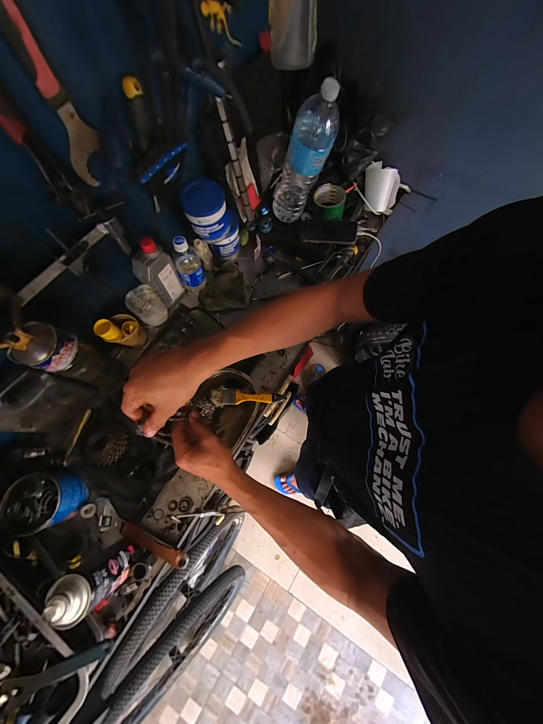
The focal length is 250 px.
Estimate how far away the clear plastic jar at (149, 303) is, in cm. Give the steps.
Edge pixels: (132, 289), (160, 325)
True size across the line of sight: about 11.5 cm
Apparent size = sqrt((160 - 132)^2 + (325 - 289)^2) = 46 px
Distance from the camera = focal length * true size / apparent size = 250 * 11.5 / 46 = 62.5 cm
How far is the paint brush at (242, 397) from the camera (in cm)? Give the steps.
Edge pixels: (209, 397), (285, 397)
True size across the line of sight: about 17.3 cm
Apparent size = 285 - 209 = 76 px
Distance from the camera = focal length * true size / apparent size = 250 * 17.3 / 76 = 56.9 cm
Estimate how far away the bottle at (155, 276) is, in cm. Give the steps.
Edge pixels: (137, 251), (182, 296)
True size across the line of sight: about 15.4 cm
Apparent size = sqrt((182 - 137)^2 + (296 - 251)^2) = 64 px
Distance from the camera = focal length * true size / apparent size = 250 * 15.4 / 64 = 60.2 cm
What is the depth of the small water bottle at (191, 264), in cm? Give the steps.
Edge pixels: (176, 235), (198, 293)
True size across the line of sight: about 15.6 cm
Apparent size = sqrt((198 - 176)^2 + (293 - 235)^2) = 62 px
Distance from the camera = focal length * true size / apparent size = 250 * 15.6 / 62 = 62.9 cm
